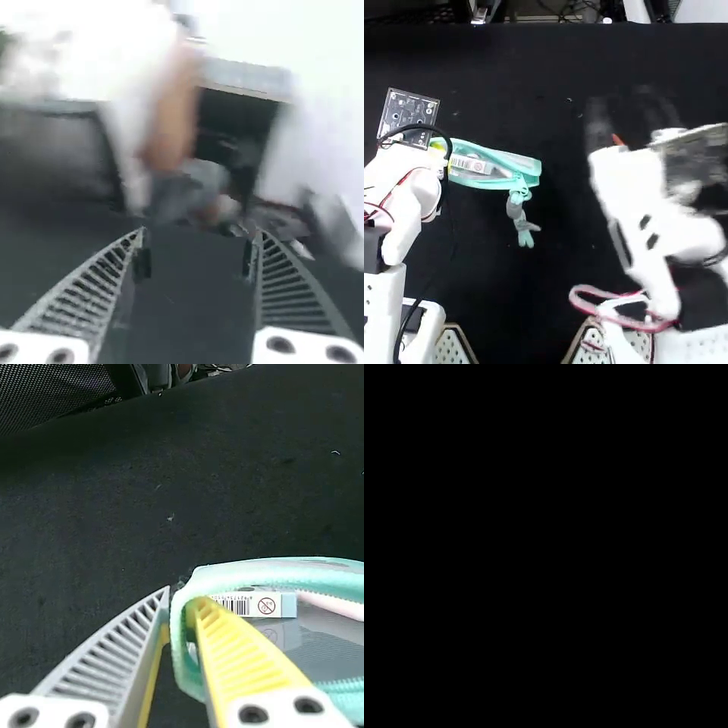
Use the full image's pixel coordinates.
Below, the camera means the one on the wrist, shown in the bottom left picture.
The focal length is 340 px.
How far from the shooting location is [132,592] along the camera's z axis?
28.5 centimetres

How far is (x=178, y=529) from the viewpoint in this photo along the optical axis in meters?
0.300

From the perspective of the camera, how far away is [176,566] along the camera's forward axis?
0.935 ft

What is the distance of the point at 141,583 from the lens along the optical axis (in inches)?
11.28

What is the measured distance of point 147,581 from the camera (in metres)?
0.286

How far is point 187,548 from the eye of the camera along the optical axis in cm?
28.9

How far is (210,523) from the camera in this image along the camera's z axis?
0.965ft
